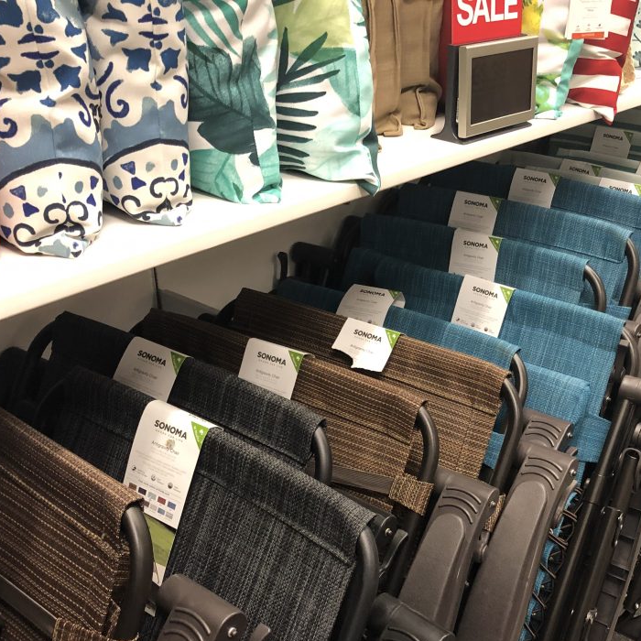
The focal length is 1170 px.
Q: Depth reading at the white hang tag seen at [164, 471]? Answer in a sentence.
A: The distance between the lens and the white hang tag seen at [164, 471] is 131 cm.
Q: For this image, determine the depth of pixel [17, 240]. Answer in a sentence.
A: Seen from the camera, pixel [17, 240] lies at a depth of 109 cm.
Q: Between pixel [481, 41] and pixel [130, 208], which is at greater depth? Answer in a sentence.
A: Between pixel [481, 41] and pixel [130, 208], the one lying at greater depth is pixel [481, 41].
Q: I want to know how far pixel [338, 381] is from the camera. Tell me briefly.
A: Pixel [338, 381] is at a depth of 145 cm.
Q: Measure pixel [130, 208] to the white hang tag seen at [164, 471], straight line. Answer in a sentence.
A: A straight line from pixel [130, 208] to the white hang tag seen at [164, 471] would be 30 cm long.
